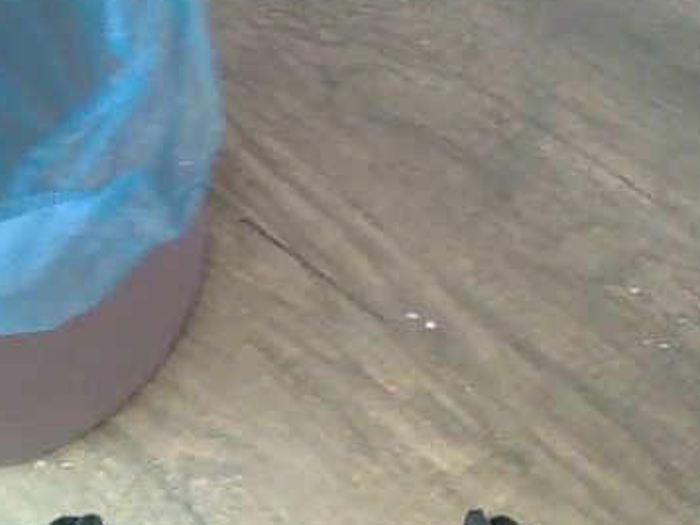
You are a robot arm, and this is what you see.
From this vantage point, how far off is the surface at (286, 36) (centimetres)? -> 36 centimetres
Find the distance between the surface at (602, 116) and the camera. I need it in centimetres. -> 34 centimetres
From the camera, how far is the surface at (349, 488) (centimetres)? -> 28 centimetres
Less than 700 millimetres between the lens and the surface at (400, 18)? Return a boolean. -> true
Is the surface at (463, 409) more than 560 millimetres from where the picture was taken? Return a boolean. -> false
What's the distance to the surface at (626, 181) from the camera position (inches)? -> 13 inches
